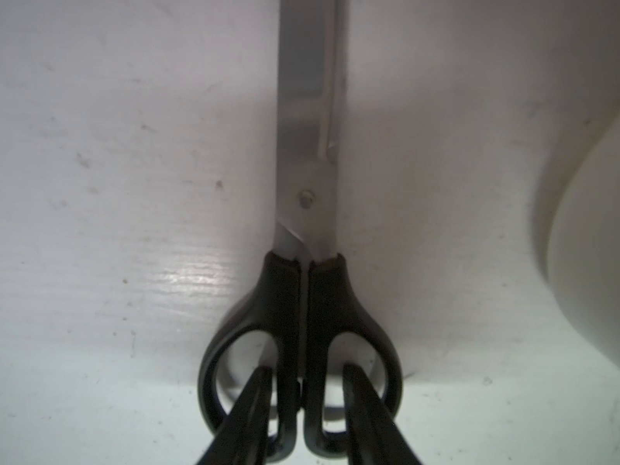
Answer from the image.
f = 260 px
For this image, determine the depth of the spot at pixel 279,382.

0.080 m

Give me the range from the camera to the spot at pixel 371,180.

0.073 m

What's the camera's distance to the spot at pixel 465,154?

0.072 m

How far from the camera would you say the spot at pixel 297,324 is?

0.076 m

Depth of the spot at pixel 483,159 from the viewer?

0.072 m

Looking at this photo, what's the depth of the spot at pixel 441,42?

0.063 m

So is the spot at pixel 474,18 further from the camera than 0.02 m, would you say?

yes

